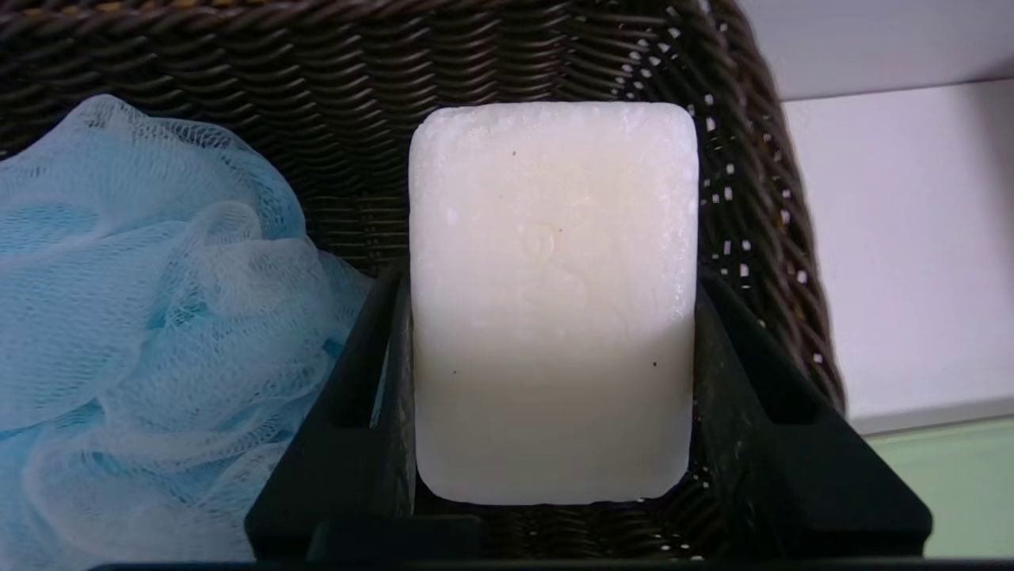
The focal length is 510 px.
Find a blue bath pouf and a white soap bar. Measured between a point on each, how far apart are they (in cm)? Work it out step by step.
Blue bath pouf: pixel (150, 318), depth ≈ 12.1 cm
White soap bar: pixel (554, 301), depth ≈ 11.0 cm
Gap across the image ≈ 9.6 cm
Depth gap = 12.1 − 11.0 = 1.1 cm
Total distance = √(gap across the image² + depth gap²) = √(9.6² + 1.1²) = 9.7 cm
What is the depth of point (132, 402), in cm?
12.2
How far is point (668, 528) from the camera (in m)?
0.166
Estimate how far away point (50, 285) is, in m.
0.118
